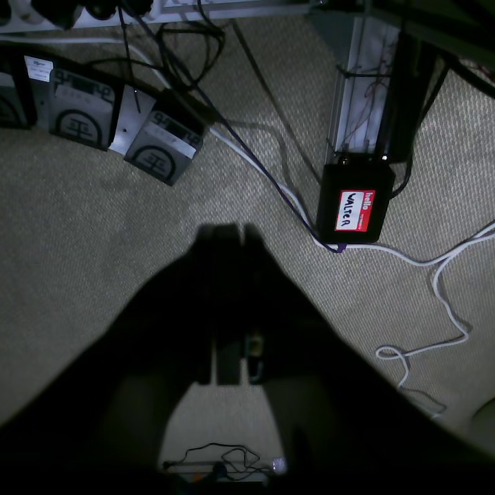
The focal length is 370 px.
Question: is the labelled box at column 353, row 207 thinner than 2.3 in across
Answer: Nope

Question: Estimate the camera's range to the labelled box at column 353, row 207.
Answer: 493 mm

